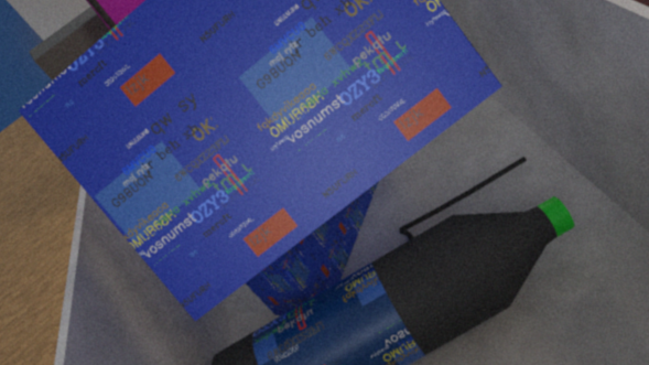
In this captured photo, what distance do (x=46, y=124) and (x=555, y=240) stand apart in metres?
0.42

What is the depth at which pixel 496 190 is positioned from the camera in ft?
1.89

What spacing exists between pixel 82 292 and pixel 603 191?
43.8 cm

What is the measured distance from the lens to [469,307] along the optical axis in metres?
0.43

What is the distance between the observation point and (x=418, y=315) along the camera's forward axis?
0.43 metres

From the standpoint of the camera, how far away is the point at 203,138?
0.42 meters

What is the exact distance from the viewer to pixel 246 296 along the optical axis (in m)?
0.64

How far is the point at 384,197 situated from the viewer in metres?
0.65

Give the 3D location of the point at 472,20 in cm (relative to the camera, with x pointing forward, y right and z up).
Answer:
(60.0, 15.4, 16.8)

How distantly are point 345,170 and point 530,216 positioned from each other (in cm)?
16.0

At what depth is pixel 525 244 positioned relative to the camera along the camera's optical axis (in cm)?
44.1

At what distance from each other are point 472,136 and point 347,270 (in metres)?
0.21

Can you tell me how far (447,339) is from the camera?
446 millimetres

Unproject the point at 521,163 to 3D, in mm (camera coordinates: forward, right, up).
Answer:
(583, 202, 19)
